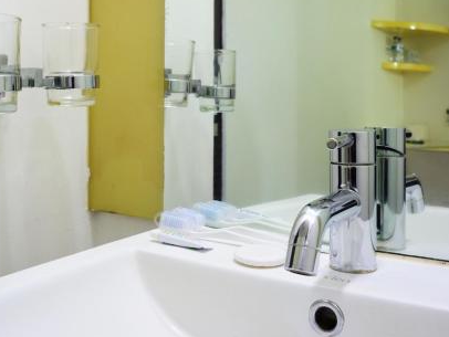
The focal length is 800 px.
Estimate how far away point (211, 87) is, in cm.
104.4
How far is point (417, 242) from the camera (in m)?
0.85
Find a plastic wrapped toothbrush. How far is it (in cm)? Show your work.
Location: (200, 231)
Endpoints: (156, 219), (272, 241)
Size in the image = sqrt((272 - 156)**2 + (241 - 219)**2) = 118 px
True size ~ 13.6 cm
Distance = focal length * true size / size in the image = 800 * 13.6 / 118 = 92.2 cm
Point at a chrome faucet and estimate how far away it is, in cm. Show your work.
Location: (341, 210)
Endpoints: (314, 274), (365, 129)
Size in the image = sqrt((365 - 314)**2 + (274 - 129)**2) = 154 px
True size ~ 14.9 cm
Distance = focal length * true size / size in the image = 800 * 14.9 / 154 = 77.4 cm
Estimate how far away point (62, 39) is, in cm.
96.4
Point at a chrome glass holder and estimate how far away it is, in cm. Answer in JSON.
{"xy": [22, 82], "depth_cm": 96.2}
